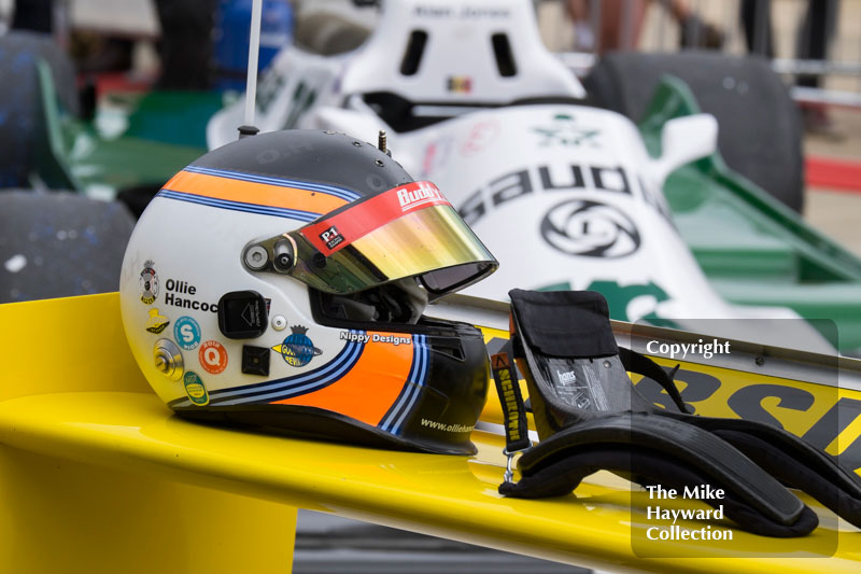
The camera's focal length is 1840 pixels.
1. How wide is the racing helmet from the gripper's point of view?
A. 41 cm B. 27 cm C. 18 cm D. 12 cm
B.
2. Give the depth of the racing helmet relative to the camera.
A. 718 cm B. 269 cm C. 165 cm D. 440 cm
C.
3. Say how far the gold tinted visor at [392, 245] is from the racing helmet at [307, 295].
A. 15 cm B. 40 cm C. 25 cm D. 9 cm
D.
